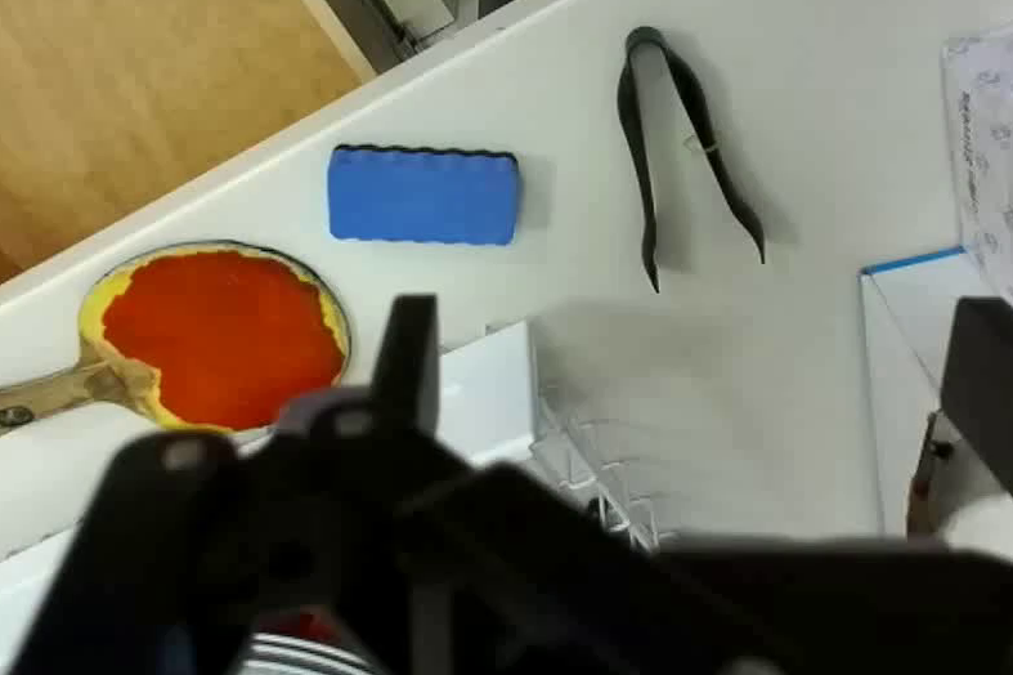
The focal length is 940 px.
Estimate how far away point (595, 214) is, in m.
0.567
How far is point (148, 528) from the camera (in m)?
0.095
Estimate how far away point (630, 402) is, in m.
0.656
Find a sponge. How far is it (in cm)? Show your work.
Location: (425, 199)
Endpoints: (326, 191), (522, 200)
Size in pixels = √((522 − 326)² + (200 − 191)²) = 196 px
Physical size ≈ 10.8 cm
Distance from the camera = focal length × physical size / size in pixels = 940 × 10.8 / 196 = 51.8 cm
